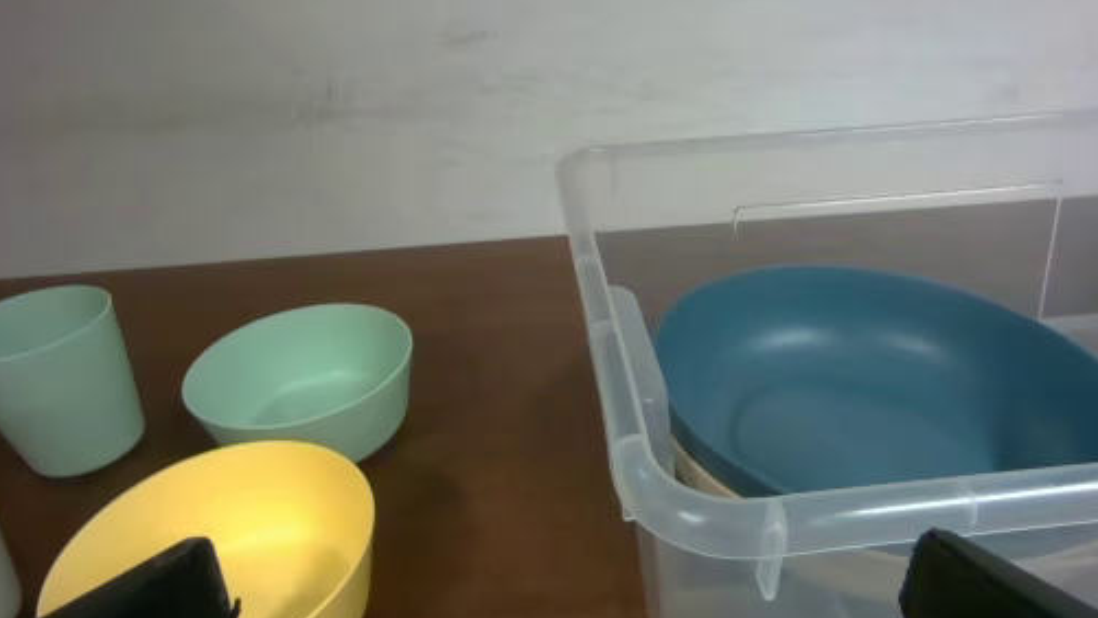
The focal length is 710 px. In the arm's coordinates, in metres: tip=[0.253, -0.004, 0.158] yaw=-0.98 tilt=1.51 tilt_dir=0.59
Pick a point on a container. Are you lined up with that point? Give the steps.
Container: at (1085, 213)
Spot straight below the gripper: below the picture
Offset right in the picture ≈ 0.295 m
Offset up in the picture ≈ 0.321 m
Picture right, in the arm's axes = (cos(yaw), sin(yaw)) = (cos(-0.98), sin(-0.98)) = (0.557, -0.830)
Picture up, in the arm's axes = (-sin(yaw), cos(yaw)) = (0.830, 0.557)
Move = offset right * picture right + offset up * picture up = 0.295 * (0.557, -0.830) + 0.321 * (0.830, 0.557) = (0.431, -0.066) m
Goal = tip + move = (0.253, -0.004) + (0.431, -0.066) = (0.684, -0.070) m
Distance to move = sqrt(0.431^2 + (-0.066)^2) = 0.436 m
Lined up (within 0.02 m)? 0.436 >= 0.02, so no
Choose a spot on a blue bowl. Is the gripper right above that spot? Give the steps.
Blue bowl: at (858, 378)
Spot straight below the gripper: below the picture
Offset right in the picture ≈ 0.146 m
Offset up in the picture ≈ 0.249 m
Picture right, in the arm's axes = (cos(yaw), sin(yaw)) = (cos(-0.98), sin(-0.98)) = (0.557, -0.830)
Picture up, in the arm's axes = (-sin(yaw), cos(yaw)) = (0.830, 0.557)
Move = offset right * picture right + offset up * picture up = 0.146 * (0.557, -0.830) + 0.249 * (0.830, 0.557) = (0.288, 0.018) m
Goal = tip + move = (0.253, -0.004) + (0.288, 0.018) = (0.541, 0.014) m
Distance to move = sqrt(0.288^2 + 0.018^2) = 0.289 m
Lined up (within 0.02 m)? 0.289 >= 0.02, so no
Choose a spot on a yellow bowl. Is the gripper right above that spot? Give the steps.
Yellow bowl: at (272, 496)
Spot straight below the gripper: below the picture
Offset right in the picture ≈ -0.140 m
Offset up in the picture ≈ 0.172 m
Picture right, in the arm's axes = (cos(yaw), sin(yaw)) = (cos(-0.98), sin(-0.98)) = (0.557, -0.830)
Picture up, in the arm's axes = (-sin(yaw), cos(yaw)) = (0.830, 0.557)
Move = offset right * picture right + offset up * picture up = -0.140 * (0.557, -0.830) + 0.172 * (0.830, 0.557) = (0.065, 0.212) m
Goal = tip + move = (0.253, -0.004) + (0.065, 0.212) = (0.318, 0.208) m
Distance to move = sqrt(0.065^2 + 0.212^2) = 0.222 m
Lined up (within 0.02 m)? 0.222 >= 0.02, so no
